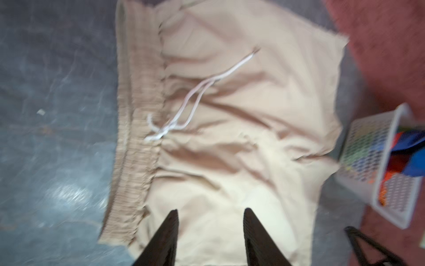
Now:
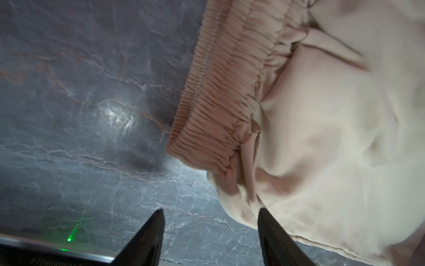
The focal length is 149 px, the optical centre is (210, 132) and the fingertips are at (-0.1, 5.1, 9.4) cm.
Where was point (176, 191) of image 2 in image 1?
[113, 261]
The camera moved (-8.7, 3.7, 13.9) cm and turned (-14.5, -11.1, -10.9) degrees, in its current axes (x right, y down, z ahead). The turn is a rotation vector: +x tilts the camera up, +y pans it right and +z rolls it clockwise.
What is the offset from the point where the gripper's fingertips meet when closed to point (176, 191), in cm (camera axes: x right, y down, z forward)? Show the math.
Same point in image 1: (113, 261)
Lens distortion: small
Without the rotation = (113, 261) rotated by (14.5, 11.1, 10.9) degrees = (146, 185)
Parallax in x = 146 - 176 = -30 px
Pixels from centre = 146 - 210 = -64 px
Depth = (focal length * move right - pixels from centre * move ahead) / parallax = (149 * (-8.7) - (-64) * 13.9) / (-30) = (-1296.3 - (-889.6)) / (-30) = -406.7 / (-30) = 13.6 cm
Right of the camera: about -3.1 cm
Down from the camera: about 5.1 cm
From the fingertips = (right, down, depth) - fingertips = (-3.1, 5.1, 13.6) - (-0.1, 5.1, 9.4) = (-3.0, 0.0, 4.2) cm
If I closed now, would that point be between the fingertips? no
